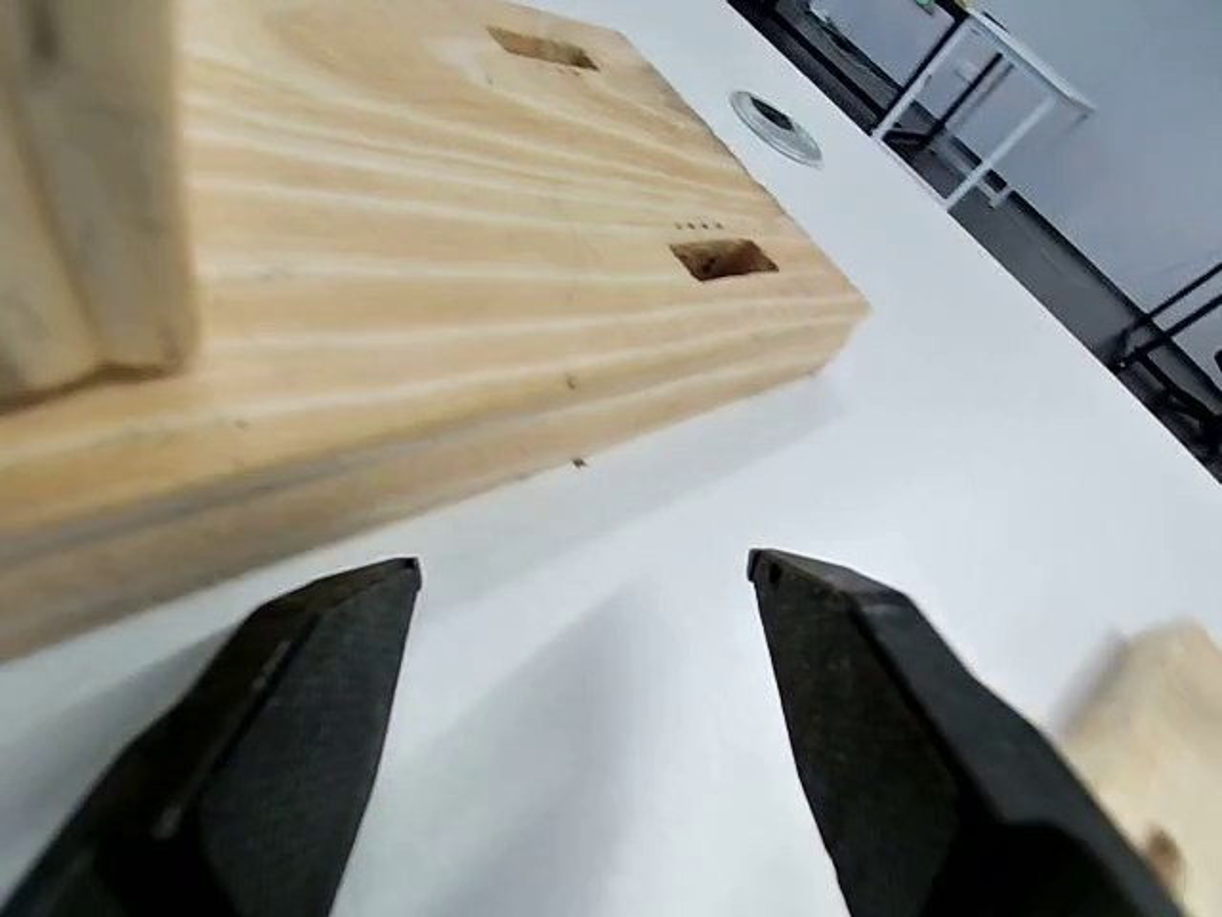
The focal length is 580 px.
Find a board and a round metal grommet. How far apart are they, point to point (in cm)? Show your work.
Board: pixel (485, 262), depth ≈ 12.2 cm
Round metal grommet: pixel (760, 115), depth ≈ 35.0 cm
Offset across the image ≈ 21.7 cm
Depth offset = 35.0 - 12.2 = 22.8 cm
Total distance = √(offset across the image² + depth offset²) = √(21.7² + 22.8²) = 31.5 cm
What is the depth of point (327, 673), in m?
0.069
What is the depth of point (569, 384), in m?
0.117
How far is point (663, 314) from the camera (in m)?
0.144
